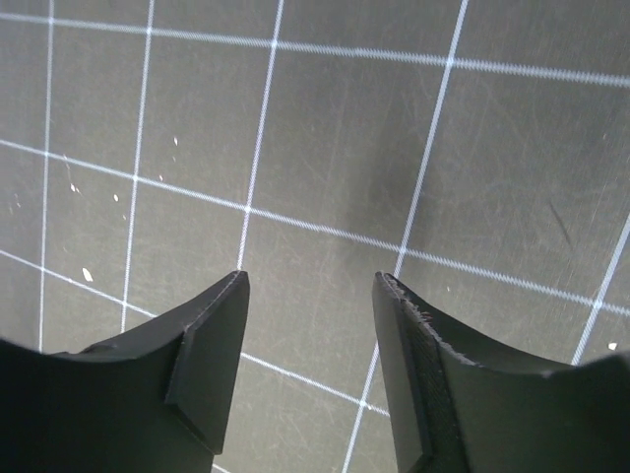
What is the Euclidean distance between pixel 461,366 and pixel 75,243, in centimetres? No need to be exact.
Roughly 36 centimetres.

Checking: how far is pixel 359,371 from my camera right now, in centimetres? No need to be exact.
Maybe 26 centimetres.

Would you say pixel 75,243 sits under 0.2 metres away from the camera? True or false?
false

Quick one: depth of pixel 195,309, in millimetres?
It's 99 millimetres away.

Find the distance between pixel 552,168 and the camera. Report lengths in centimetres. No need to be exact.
Close to 20 centimetres.

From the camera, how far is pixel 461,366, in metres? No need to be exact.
I'd say 0.06 metres.

